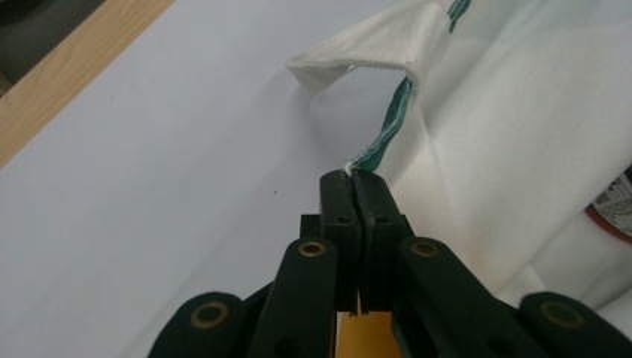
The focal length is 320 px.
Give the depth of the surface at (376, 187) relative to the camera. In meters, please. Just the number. 0.101
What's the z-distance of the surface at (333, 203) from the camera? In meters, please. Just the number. 0.092
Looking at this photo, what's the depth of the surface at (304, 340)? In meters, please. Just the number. 0.049
